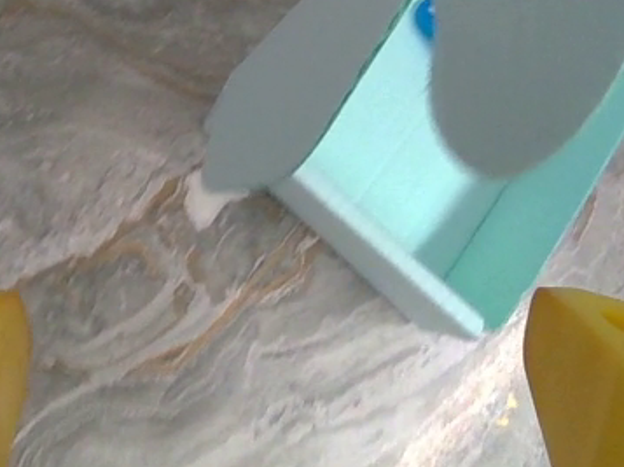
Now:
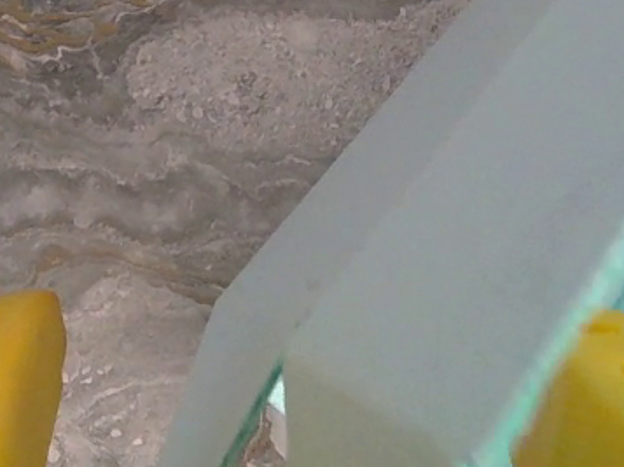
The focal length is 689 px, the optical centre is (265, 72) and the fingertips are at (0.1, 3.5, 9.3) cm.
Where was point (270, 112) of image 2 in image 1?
out of view
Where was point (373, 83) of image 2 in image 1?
out of view
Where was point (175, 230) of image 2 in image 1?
[133, 10]
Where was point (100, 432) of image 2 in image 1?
[32, 162]
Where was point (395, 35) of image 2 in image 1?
out of view
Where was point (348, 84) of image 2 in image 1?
out of view
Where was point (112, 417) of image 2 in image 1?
[45, 152]
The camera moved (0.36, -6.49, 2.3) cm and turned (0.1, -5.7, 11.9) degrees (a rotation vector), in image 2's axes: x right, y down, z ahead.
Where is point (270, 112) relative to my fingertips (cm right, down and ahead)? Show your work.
In image 1: out of view, so can't triangulate
Depth by eye ≈ 23.9 cm
Right of the camera = (x − centre x) × depth / focal length = (270 − 265) × 23.9 / 689 = 0.2 cm
Down from the camera = (y − centre y) × depth / focal length = (112 − 72) × 23.9 / 689 = 1.4 cm
From the fingertips = (right, down, depth) − fingertips = (0.2, 1.4, 23.9) − (0.1, 3.5, 9.3) = (0.1, -2.1, 14.6) cm
Would closing now pinch that exact spot? no
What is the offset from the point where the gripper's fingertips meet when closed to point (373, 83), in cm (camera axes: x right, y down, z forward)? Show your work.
In image 1: out of view, so can't triangulate
Depth by eye ≈ 24.7 cm
Right of the camera = (x − centre x) × depth / focal length = (373 − 265) × 24.7 / 689 = 3.9 cm
Down from the camera = (y − centre y) × depth / focal length = (83 − 72) × 24.7 / 689 = 0.4 cm
From the fingertips = (right, down, depth) − fingertips = (3.9, 0.4, 24.7) − (0.1, 3.5, 9.3) = (3.8, -3.1, 15.4) cm
Would closing now pinch that exact spot? no
